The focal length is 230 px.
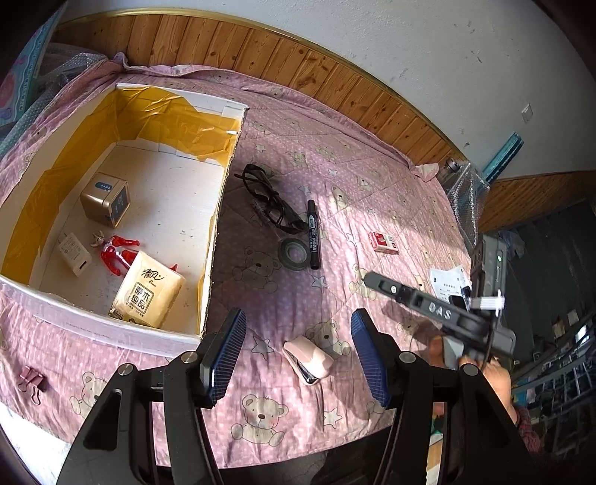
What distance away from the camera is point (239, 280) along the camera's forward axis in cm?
25.4

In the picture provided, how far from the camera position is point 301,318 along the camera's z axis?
26.5 cm

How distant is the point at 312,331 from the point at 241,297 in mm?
94

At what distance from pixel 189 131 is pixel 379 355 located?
1.137ft

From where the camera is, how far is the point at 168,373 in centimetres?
6.8

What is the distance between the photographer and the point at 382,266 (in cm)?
38.4

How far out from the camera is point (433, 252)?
1.667ft

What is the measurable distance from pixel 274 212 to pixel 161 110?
23.0 cm

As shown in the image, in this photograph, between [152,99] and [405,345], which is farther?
[405,345]

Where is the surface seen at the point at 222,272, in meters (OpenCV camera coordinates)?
(-0.085, 0.023, 0.246)

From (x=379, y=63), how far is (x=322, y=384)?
0.740 metres

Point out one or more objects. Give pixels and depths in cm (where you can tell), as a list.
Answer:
- charger (74,253)
- staple box (384,241): 41.8 cm
- small cube (105,199)
- binder clip (33,381)
- stapler (307,357)
- tape roll (294,253): 30.7 cm

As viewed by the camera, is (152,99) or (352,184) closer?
(152,99)

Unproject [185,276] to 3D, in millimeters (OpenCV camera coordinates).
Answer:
(-122, 26, 227)

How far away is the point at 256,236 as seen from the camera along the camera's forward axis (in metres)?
0.294

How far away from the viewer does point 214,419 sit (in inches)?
6.91

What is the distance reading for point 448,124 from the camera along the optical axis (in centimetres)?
52.8

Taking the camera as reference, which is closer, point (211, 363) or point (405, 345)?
point (211, 363)
